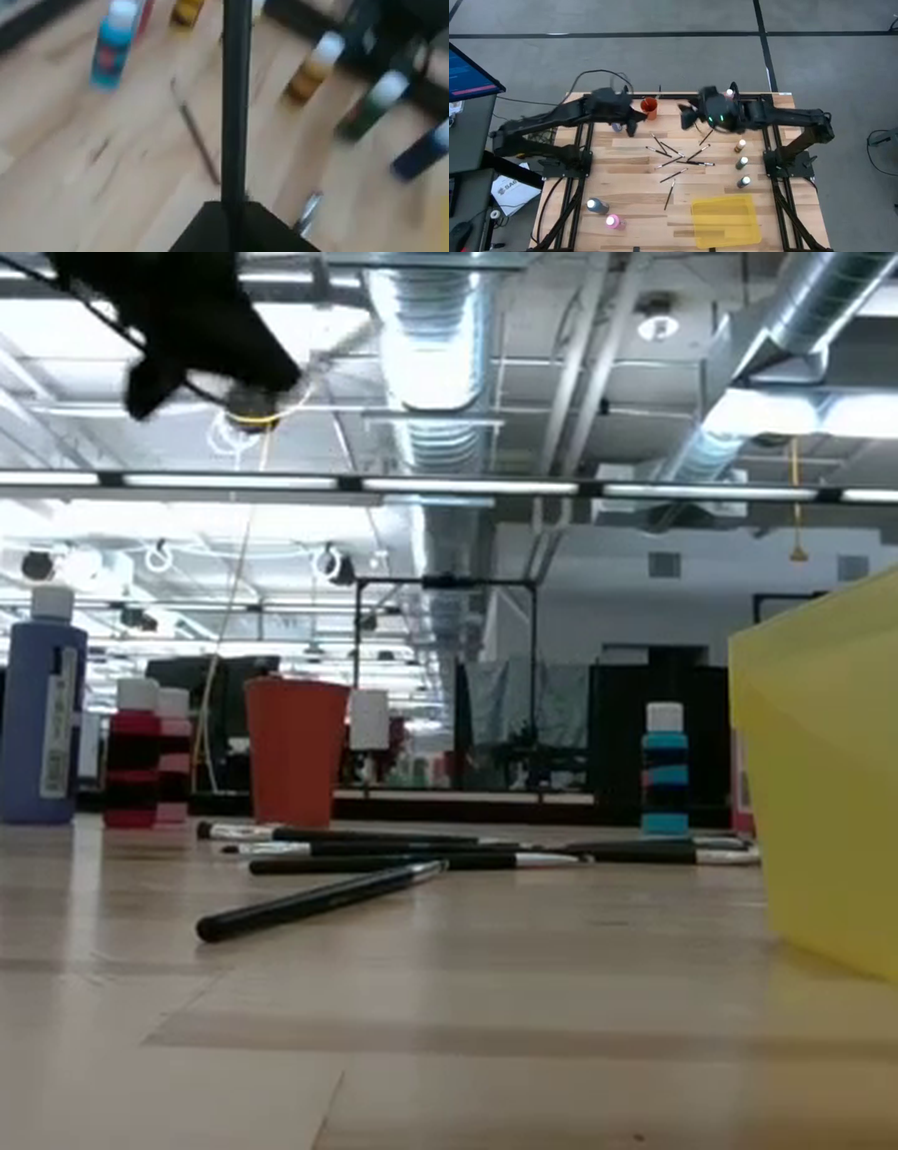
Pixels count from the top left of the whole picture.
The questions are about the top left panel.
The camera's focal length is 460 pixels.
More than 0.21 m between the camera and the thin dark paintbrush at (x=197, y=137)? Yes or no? yes
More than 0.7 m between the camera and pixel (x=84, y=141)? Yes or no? no
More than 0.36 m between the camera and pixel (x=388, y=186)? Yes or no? yes
